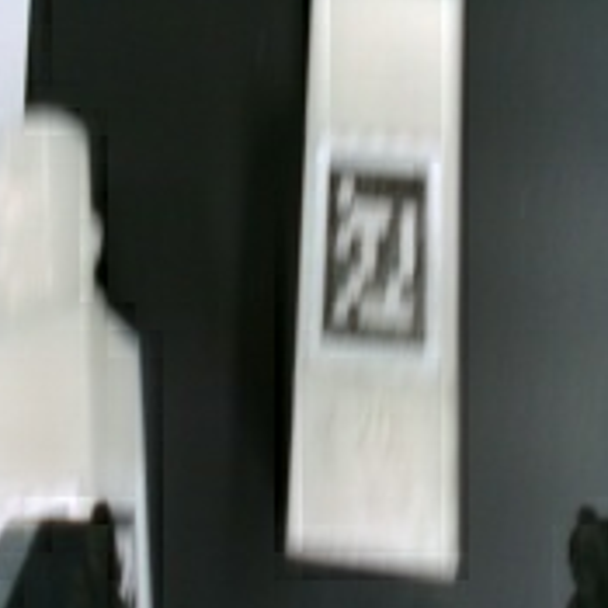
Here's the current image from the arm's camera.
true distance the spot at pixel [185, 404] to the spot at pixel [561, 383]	0.090 metres
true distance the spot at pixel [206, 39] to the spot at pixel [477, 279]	0.076 metres
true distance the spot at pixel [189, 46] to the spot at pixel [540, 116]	0.089 metres
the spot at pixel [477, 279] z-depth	0.134 metres
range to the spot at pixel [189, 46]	0.140 metres
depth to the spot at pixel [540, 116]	0.137 metres
